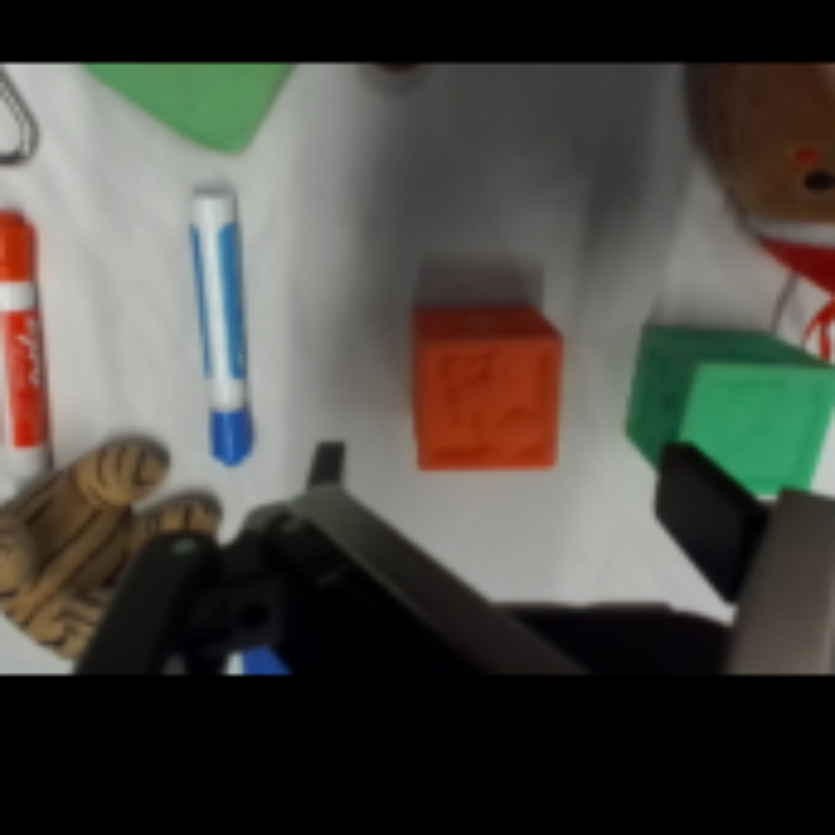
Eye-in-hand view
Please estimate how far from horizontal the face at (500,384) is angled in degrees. 0°
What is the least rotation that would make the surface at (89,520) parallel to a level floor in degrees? 66°
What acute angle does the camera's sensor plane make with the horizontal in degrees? 23°
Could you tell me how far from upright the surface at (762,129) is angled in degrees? 29°
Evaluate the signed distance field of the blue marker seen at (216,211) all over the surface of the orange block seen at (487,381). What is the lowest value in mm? 75 millimeters
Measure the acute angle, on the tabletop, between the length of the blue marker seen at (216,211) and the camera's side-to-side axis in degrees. 87°
